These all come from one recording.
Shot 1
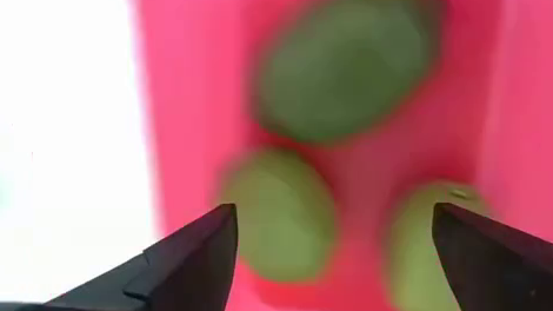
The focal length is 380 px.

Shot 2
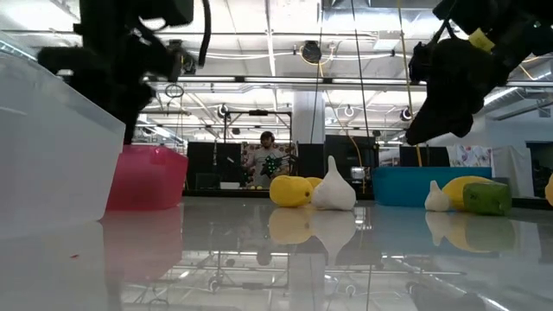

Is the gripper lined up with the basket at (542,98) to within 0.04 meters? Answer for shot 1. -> Nope.
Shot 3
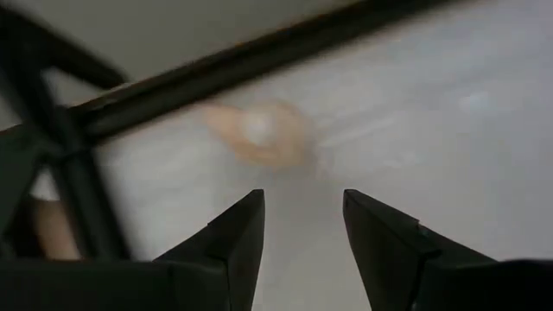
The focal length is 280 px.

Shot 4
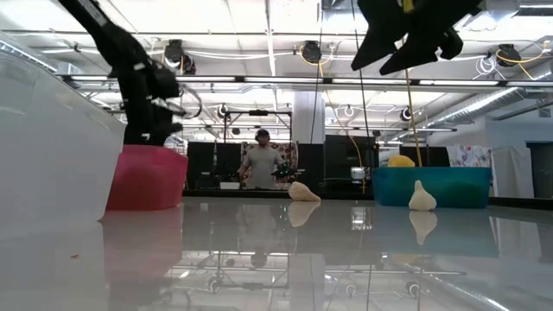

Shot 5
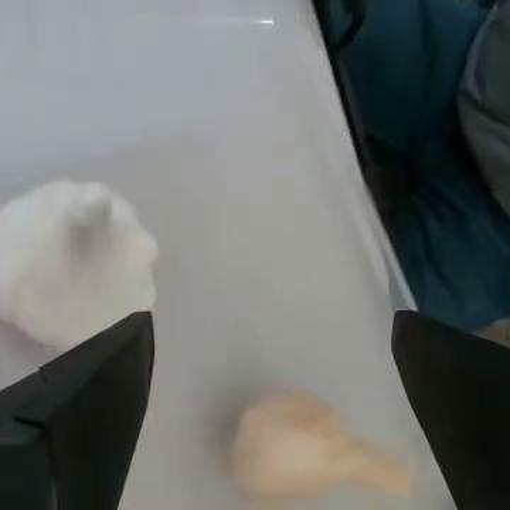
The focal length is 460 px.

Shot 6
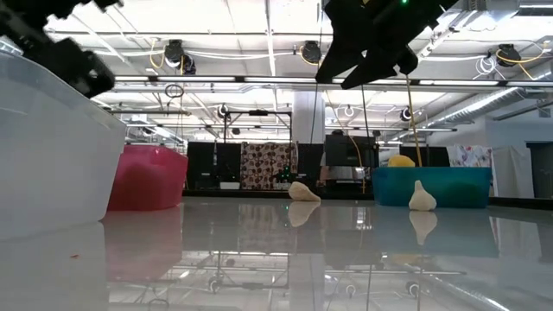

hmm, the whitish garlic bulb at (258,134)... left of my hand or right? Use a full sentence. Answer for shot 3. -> The whitish garlic bulb at (258,134) is positioned to the gripper's left.
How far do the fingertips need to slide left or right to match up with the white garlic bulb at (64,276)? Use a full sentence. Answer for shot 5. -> Taken left-right from the claw, the white garlic bulb at (64,276) is located 0.071 meters left.
